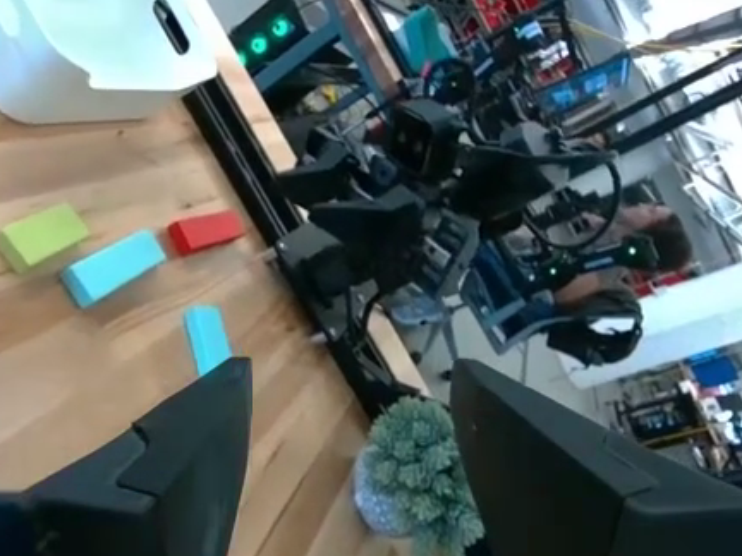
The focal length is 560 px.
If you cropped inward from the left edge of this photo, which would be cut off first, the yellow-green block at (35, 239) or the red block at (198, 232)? the yellow-green block
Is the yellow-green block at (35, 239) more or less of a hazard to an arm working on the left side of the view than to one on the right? more
